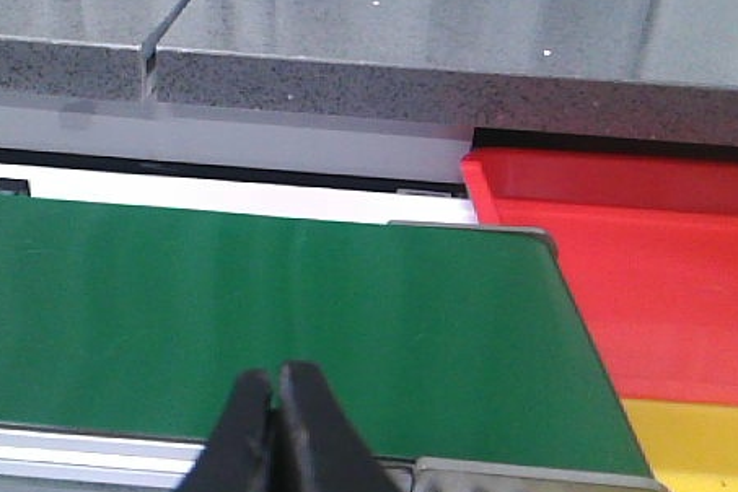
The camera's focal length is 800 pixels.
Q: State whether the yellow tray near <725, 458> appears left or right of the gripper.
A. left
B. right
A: B
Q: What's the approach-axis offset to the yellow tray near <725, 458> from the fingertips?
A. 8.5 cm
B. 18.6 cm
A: B
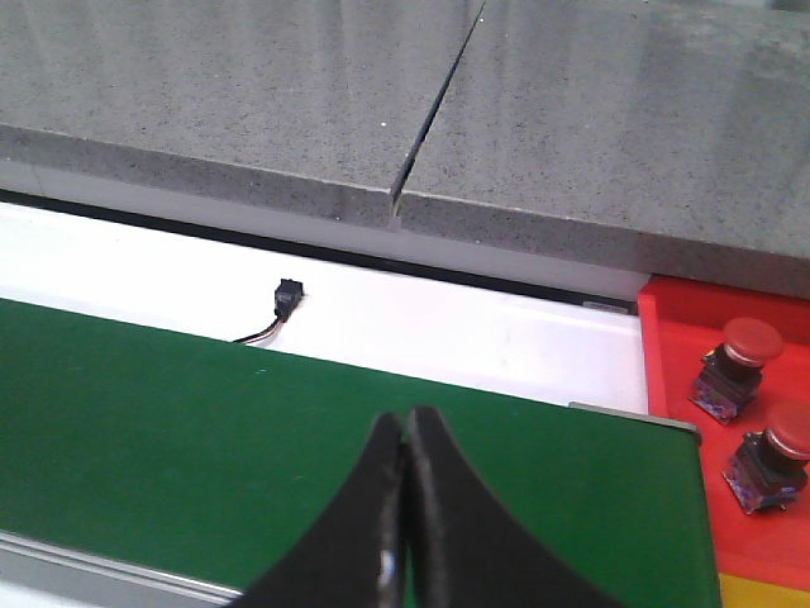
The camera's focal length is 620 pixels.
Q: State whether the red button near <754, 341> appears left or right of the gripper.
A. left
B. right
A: B
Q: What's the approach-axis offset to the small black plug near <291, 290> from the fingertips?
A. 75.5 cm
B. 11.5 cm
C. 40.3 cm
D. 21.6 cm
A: C
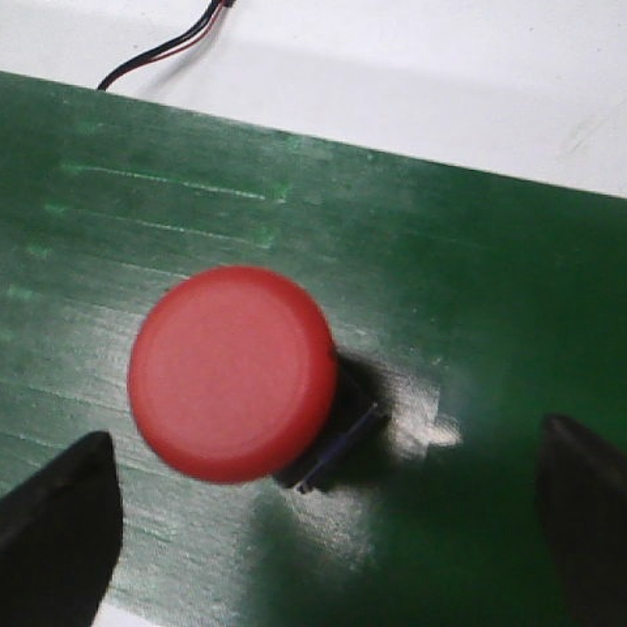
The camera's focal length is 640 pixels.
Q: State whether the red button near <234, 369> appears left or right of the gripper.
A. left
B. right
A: A
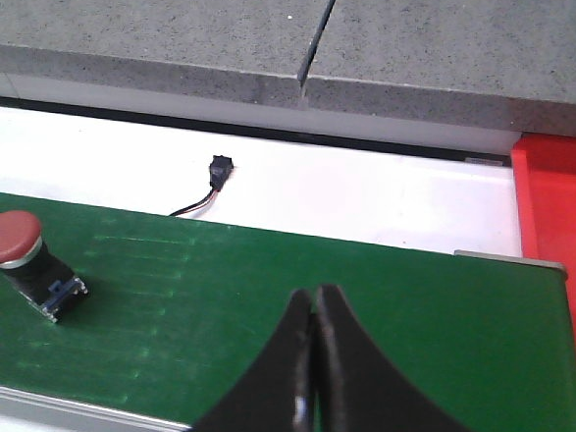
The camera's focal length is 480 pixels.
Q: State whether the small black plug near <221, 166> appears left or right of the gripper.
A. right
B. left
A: B
